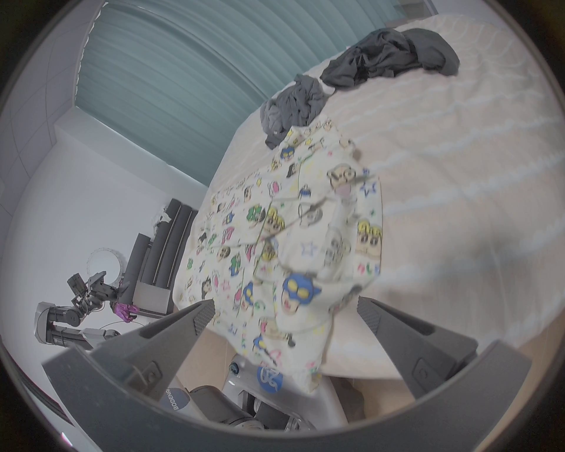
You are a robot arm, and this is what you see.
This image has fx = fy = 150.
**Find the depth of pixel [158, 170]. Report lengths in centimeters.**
roughly 171.1 centimeters

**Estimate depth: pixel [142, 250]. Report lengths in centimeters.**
roughly 141.1 centimeters

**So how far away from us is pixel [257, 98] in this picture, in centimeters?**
roughly 119.0 centimeters

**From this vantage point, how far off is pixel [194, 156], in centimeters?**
roughly 182.4 centimeters

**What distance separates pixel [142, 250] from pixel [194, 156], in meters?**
roughly 1.392 meters

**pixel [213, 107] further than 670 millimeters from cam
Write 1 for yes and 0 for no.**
1

